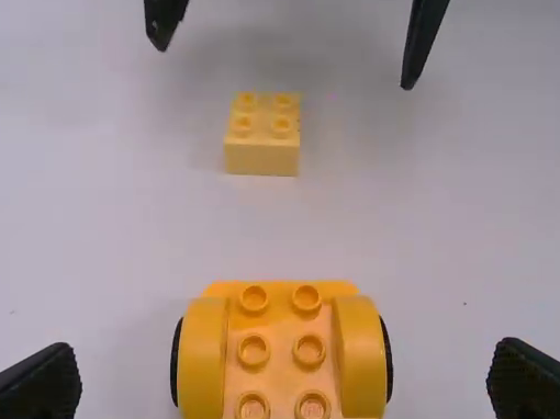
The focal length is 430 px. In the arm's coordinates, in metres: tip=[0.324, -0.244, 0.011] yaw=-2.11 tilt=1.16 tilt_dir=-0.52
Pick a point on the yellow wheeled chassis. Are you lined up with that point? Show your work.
Yellow wheeled chassis: pixel (284, 414)
Where the gripper would land, going straight down: (290, 400)
Error right in the picture ≈ -0.002 m
Error up in the picture ≈ -0.003 m
Picture right, in the arm's axes = (cos(yaw), sin(yaw)) = (cos(-2.11), sin(-2.11)) = (-0.513, -0.858)
Picture up, in the arm's axes = (-sin(yaw), cos(yaw)) = (0.858, -0.513)
Move = error right × picture right + error up × picture up = -0.002 × (-0.513, -0.858) + (-0.003) × (0.858, -0.513) = (-0.002, 0.003) m
Goal = tip + move = (0.324, -0.244) + (-0.002, 0.003) = (0.322, -0.241) m
Distance to move = √((-0.002)² + 0.003²) = 0.004 m
Lined up (within 0.02 m)? 0.004 < 0.02, so yes
